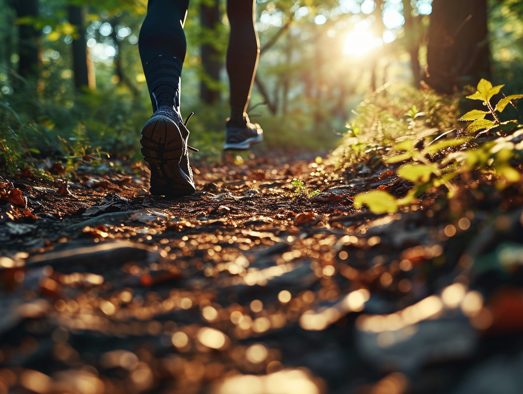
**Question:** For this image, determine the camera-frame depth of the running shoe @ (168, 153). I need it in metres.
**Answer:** 1.014

